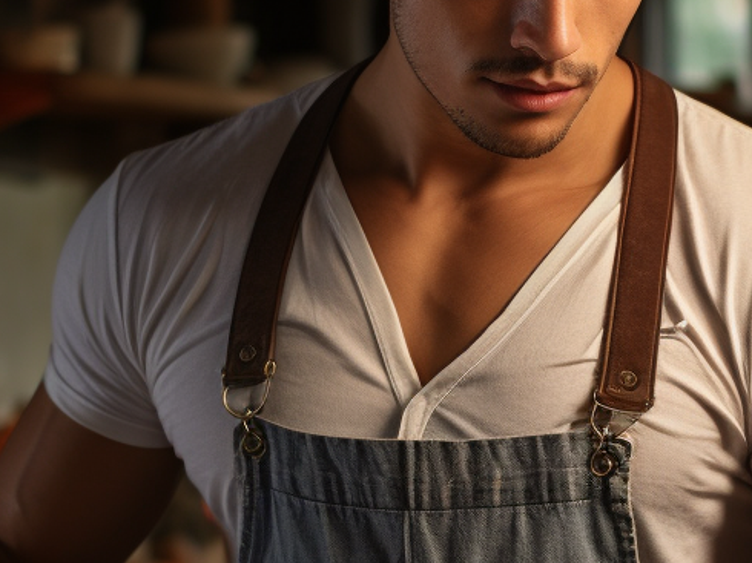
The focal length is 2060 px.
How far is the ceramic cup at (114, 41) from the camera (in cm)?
404.5
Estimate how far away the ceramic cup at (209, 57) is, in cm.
418.8
